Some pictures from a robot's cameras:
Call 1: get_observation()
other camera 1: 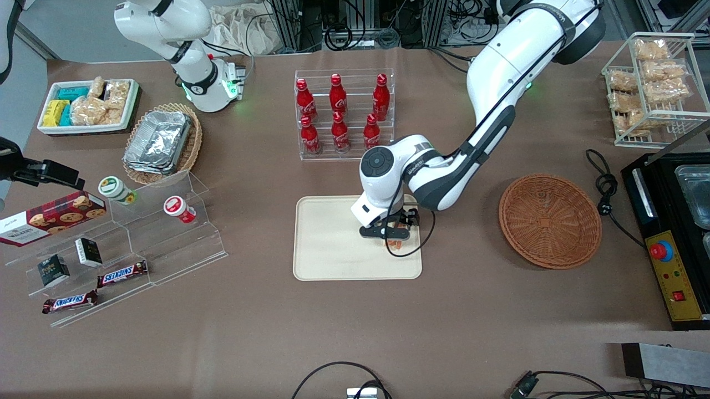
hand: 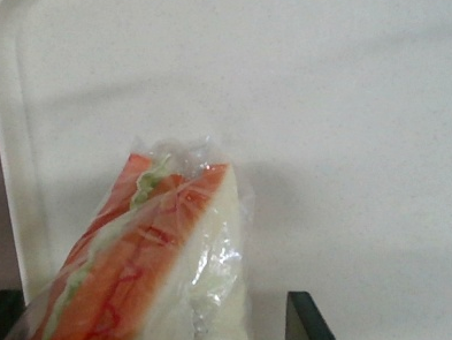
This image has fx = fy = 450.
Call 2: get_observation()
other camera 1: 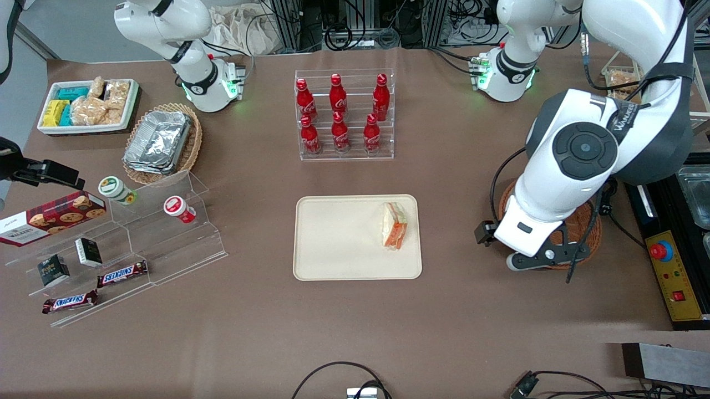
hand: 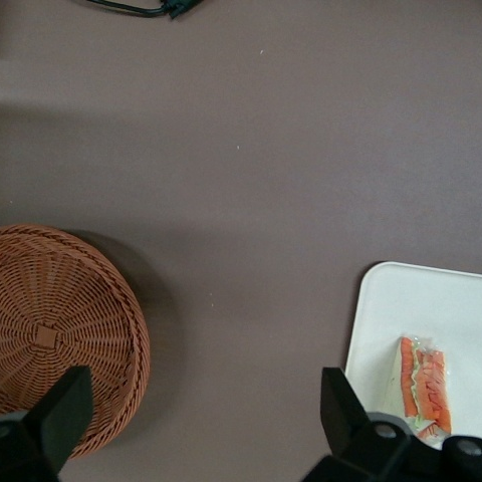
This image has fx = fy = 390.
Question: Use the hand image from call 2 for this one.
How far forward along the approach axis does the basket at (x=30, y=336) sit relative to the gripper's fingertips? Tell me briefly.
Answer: Roughly 12.8 inches.

